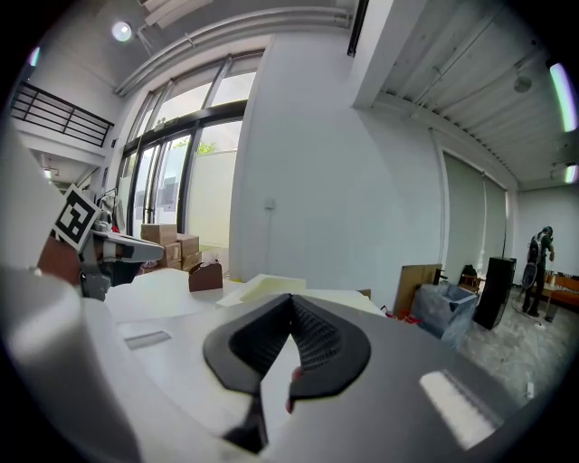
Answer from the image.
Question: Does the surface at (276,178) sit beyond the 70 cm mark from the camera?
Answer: Yes.

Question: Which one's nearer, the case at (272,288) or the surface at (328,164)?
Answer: The case at (272,288).

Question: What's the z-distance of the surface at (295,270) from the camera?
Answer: 119.5 cm.

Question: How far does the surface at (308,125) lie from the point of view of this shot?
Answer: 115.0 cm.

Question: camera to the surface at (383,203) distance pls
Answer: 112.7 cm.

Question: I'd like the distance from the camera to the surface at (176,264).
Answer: 100.9 cm.

